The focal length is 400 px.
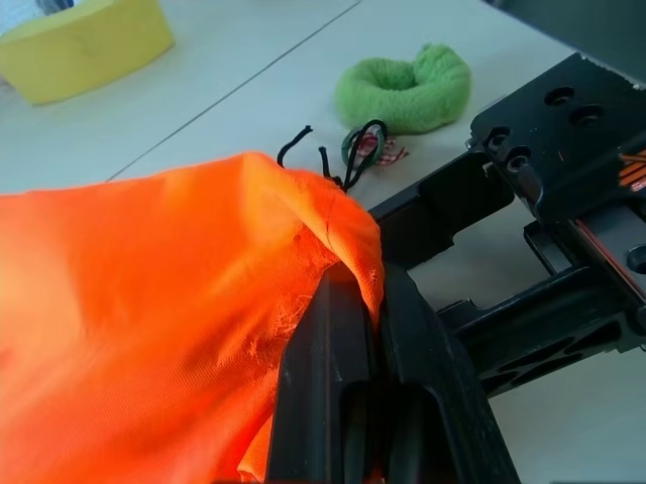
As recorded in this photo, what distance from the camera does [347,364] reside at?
0.062m

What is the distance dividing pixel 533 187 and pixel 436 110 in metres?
0.131

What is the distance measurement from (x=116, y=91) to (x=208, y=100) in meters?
0.108

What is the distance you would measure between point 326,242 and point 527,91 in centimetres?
7.1

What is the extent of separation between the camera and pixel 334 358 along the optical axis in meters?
0.063

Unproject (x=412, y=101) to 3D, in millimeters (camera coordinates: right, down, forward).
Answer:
(46, -74, 206)

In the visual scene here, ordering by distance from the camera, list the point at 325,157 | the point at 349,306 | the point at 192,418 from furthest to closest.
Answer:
the point at 325,157 > the point at 192,418 > the point at 349,306

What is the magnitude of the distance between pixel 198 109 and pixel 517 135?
239 mm

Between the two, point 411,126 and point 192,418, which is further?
point 411,126

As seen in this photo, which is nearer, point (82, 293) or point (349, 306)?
point (349, 306)

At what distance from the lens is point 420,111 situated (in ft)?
0.680

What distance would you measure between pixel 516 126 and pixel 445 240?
43mm

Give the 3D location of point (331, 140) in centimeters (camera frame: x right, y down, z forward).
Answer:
(0.5, -5.7, 22.3)

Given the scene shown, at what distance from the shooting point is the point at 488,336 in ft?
0.293

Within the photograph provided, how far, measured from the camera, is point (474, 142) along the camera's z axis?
4.65 inches

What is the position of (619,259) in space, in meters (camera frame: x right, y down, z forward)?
(0.061, 0.003, 0.081)

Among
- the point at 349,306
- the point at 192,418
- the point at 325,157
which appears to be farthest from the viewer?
the point at 325,157

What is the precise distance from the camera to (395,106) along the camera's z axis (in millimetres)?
208

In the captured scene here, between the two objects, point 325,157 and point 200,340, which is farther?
point 325,157

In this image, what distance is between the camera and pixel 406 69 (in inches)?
8.90

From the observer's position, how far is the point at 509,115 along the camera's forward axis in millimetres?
106

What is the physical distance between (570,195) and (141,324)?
0.354 ft

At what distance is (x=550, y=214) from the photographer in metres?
0.089
